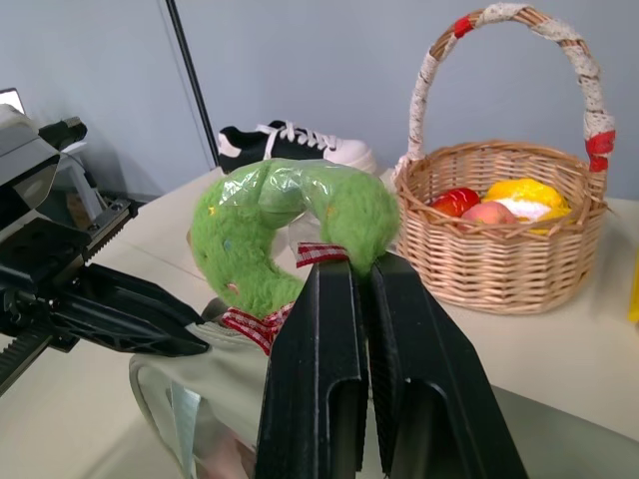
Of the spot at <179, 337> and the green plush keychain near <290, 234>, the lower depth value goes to the green plush keychain near <290, 234>.
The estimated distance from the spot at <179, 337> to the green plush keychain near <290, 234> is 8.6 cm.
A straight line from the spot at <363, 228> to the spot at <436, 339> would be 3.3 cm long.
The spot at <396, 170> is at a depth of 44.3 cm.
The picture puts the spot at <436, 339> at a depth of 6.5 cm.
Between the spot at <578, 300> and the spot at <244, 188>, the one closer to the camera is the spot at <244, 188>.
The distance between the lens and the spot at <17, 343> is 16.6 cm.
